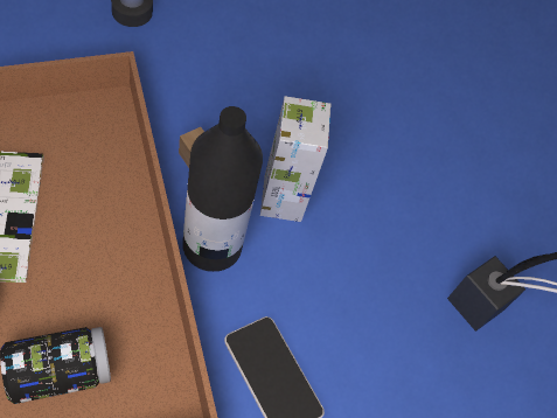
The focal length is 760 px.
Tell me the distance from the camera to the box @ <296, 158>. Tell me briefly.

1014 mm, roughly.

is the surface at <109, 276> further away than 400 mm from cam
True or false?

true

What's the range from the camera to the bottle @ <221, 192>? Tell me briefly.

That's 905 mm.

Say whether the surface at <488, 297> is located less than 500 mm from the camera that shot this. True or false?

false

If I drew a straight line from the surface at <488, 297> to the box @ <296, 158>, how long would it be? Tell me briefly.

321 mm

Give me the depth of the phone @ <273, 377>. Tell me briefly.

1021 mm from the camera.

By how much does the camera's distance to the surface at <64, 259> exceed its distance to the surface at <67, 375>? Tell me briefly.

About 146 mm.

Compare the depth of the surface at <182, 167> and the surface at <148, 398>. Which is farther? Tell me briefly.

The surface at <182, 167> is deeper.

